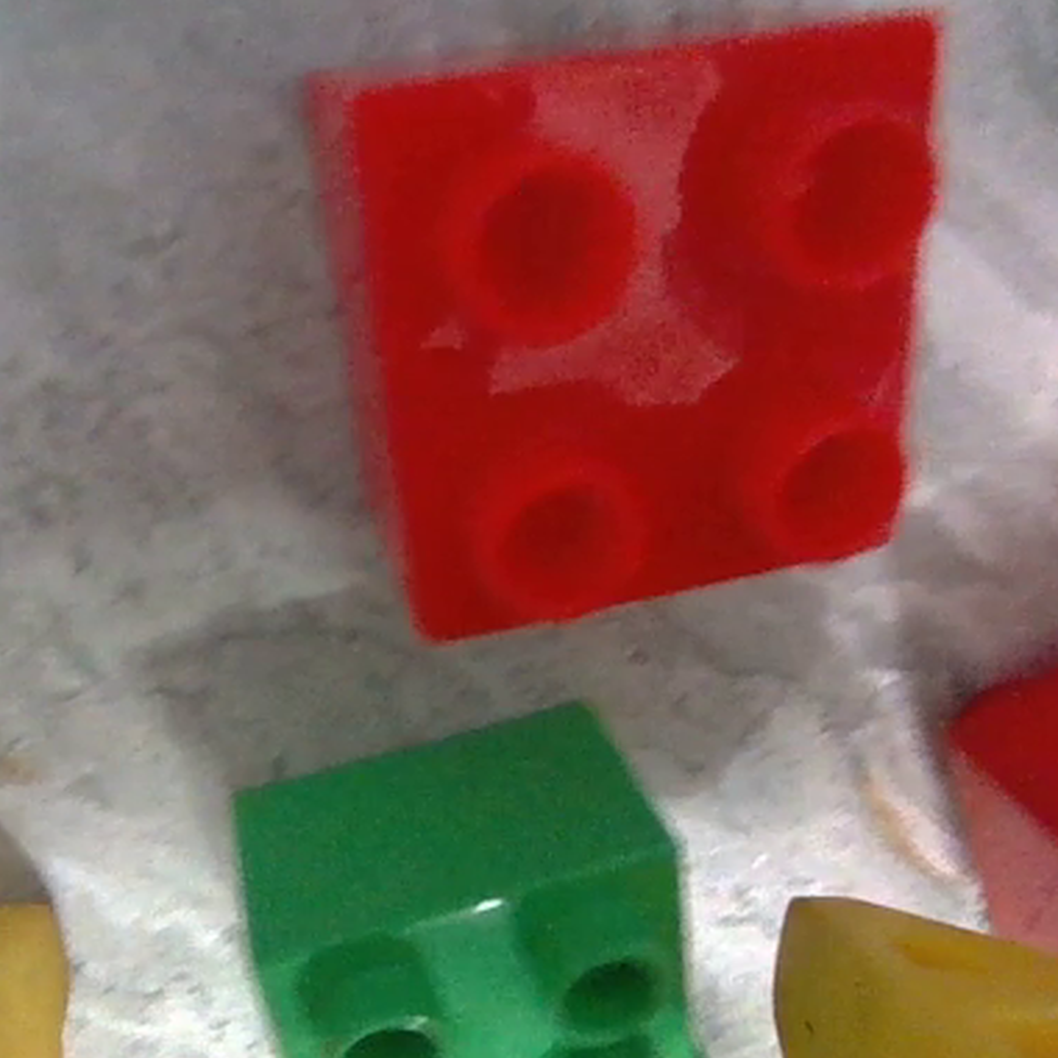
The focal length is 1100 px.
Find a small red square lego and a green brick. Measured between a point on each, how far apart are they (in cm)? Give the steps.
Small red square lego: at (625, 271), depth ≈ 5.5 cm
Green brick: at (463, 911), depth ≈ 7.7 cm
Difference in the image plane ≈ 4.0 cm
Depth difference = 7.7 − 5.5 = 2.2 cm
Total distance = √(difference in the image plane² + depth difference²) = √(4.0² + 2.2²) = 4.6 cm
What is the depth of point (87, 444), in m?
0.075
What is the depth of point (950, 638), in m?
0.100
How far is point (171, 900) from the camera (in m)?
0.094
